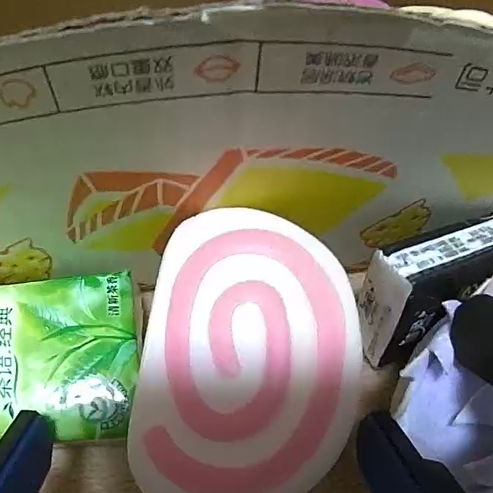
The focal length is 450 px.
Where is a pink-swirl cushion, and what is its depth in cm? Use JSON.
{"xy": [248, 367], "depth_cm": 9.9}
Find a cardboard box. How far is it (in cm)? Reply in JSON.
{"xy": [181, 111], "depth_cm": 8.8}
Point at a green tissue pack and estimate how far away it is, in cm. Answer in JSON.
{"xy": [25, 355], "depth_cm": 12.3}
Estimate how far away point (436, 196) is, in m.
0.123
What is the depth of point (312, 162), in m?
0.106
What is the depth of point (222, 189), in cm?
11.4
